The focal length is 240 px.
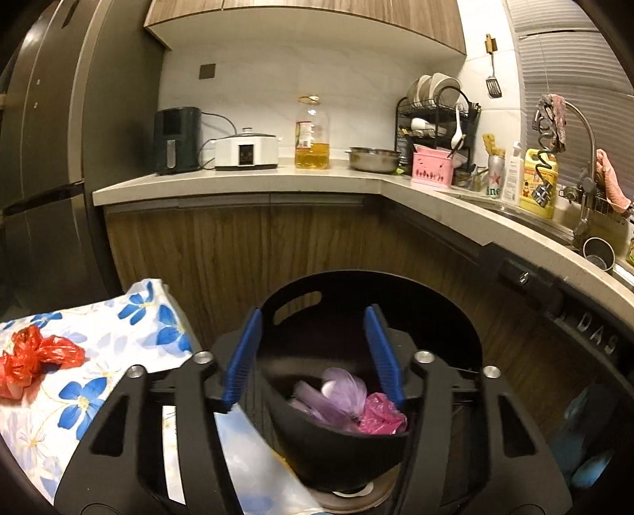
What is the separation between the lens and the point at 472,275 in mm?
376

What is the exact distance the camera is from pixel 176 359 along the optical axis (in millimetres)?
236

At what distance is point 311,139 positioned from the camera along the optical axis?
0.94 metres

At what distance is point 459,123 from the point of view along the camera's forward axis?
752 millimetres

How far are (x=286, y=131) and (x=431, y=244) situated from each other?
93.5 cm

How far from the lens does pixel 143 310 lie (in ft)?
1.05

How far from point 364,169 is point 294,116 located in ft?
1.50

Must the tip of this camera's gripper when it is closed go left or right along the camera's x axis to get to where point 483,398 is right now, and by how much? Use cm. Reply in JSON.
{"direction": "right", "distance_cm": 5.4}

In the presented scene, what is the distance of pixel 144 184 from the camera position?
0.59 metres

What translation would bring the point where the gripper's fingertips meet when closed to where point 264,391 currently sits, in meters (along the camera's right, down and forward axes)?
(-0.035, 0.064, 0.019)

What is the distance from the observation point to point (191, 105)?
3.141 ft

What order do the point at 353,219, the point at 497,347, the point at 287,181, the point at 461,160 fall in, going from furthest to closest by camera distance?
the point at 461,160 → the point at 353,219 → the point at 287,181 → the point at 497,347

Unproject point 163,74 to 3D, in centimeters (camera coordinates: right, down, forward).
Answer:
(-81.1, -96.0, 84.0)

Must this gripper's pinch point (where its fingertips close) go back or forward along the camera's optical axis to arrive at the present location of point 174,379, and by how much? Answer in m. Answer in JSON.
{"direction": "back", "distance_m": 0.063}

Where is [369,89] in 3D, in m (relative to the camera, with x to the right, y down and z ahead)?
(0.306, -0.894, 1.083)

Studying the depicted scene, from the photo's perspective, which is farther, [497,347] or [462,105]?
[462,105]

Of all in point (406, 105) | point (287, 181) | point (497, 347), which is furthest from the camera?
point (406, 105)

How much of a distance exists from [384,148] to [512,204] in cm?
78.8

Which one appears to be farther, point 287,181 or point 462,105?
point 462,105

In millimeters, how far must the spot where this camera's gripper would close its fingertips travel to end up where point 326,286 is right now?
180

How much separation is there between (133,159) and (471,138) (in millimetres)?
1544

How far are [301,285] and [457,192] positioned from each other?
0.66 metres

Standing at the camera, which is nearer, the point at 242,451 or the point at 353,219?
the point at 242,451

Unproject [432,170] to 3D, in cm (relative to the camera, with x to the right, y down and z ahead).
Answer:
(41.0, -28.6, 73.5)

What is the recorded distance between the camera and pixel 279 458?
15.2cm

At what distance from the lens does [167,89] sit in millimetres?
885

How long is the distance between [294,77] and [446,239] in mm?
1097
